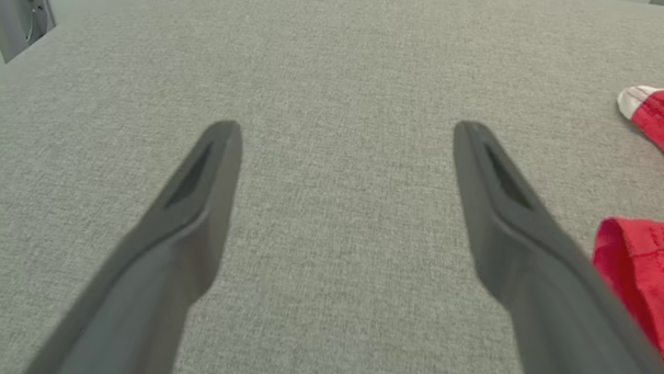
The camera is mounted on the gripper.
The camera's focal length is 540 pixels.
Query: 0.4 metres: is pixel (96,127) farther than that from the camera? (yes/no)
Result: no
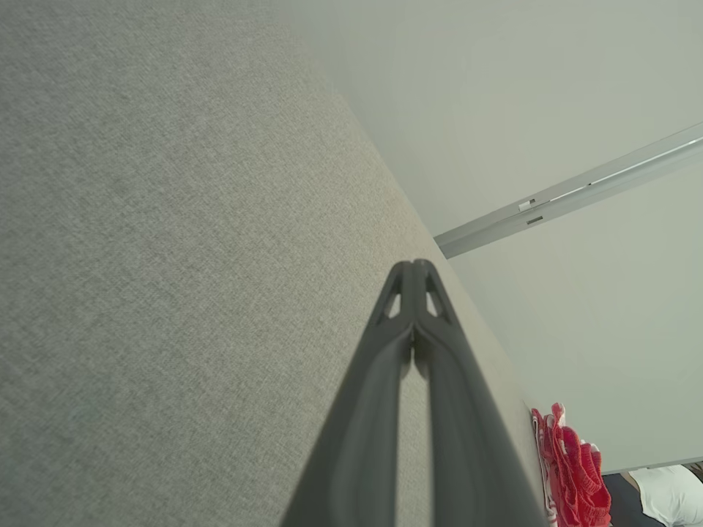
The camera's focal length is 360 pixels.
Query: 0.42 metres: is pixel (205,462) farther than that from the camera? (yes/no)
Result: no
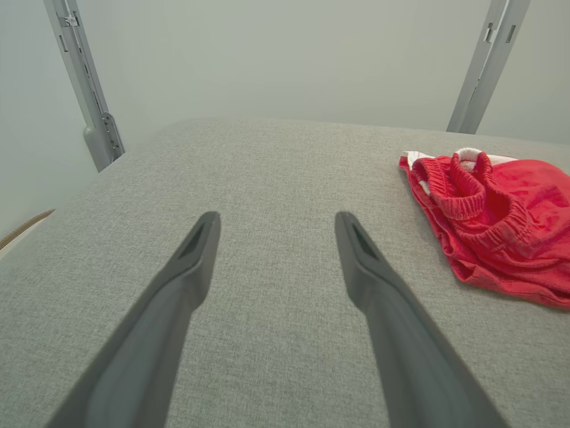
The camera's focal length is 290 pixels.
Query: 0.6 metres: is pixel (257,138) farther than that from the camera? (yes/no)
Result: no
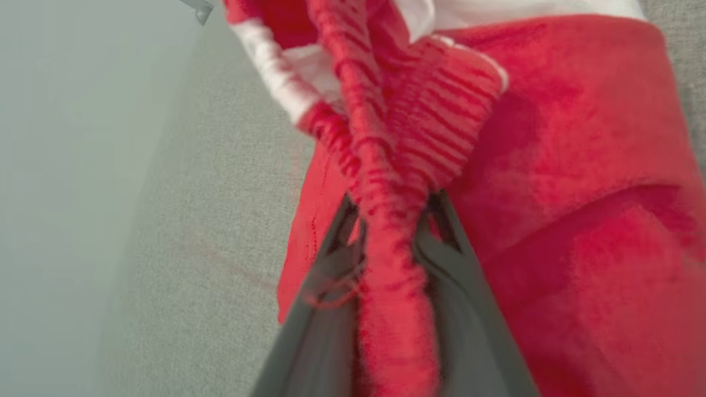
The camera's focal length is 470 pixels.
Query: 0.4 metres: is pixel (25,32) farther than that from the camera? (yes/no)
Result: yes
